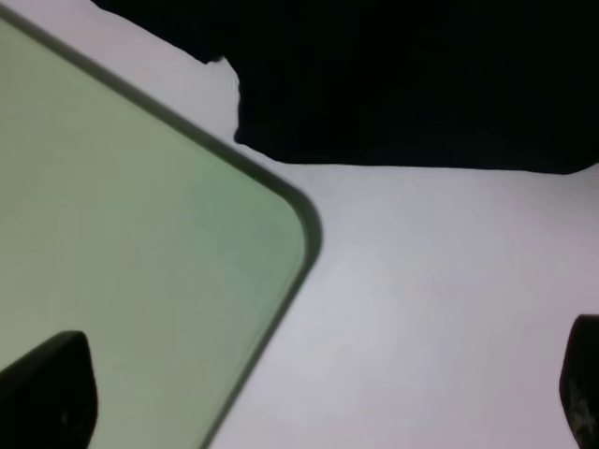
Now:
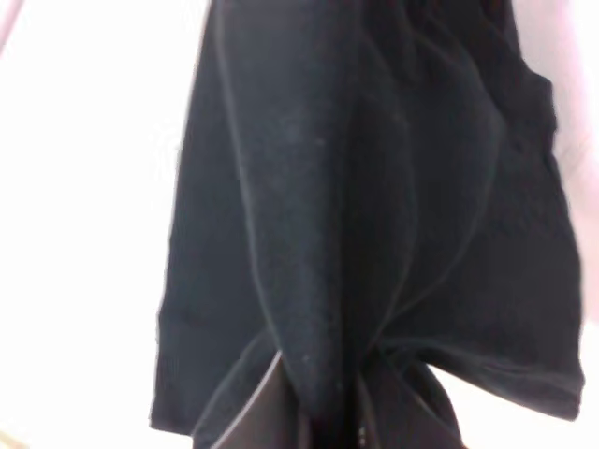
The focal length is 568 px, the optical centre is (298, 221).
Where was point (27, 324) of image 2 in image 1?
out of view
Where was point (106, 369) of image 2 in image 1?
out of view
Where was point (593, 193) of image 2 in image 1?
out of view
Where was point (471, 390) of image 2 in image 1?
out of view
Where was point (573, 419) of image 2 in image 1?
out of view
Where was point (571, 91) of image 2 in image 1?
out of view
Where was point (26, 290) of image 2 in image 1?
out of view
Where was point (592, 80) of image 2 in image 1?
out of view
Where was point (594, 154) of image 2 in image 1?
out of view
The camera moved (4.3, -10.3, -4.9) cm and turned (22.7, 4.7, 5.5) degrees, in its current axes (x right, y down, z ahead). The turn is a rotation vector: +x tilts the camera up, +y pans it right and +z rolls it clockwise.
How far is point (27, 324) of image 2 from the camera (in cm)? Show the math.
Match in image 1: out of view, so can't triangulate
Depth ≈ 48.0 cm
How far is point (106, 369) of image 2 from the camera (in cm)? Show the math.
Match in image 1: out of view, so can't triangulate
Depth ≈ 44.9 cm
